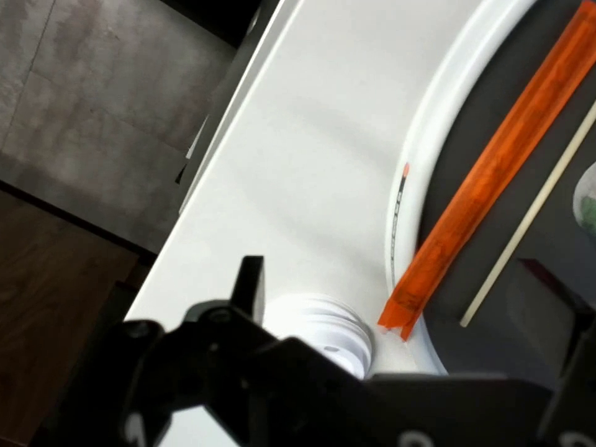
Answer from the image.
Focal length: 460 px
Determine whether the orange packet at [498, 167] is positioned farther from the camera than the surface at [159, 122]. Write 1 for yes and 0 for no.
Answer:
0
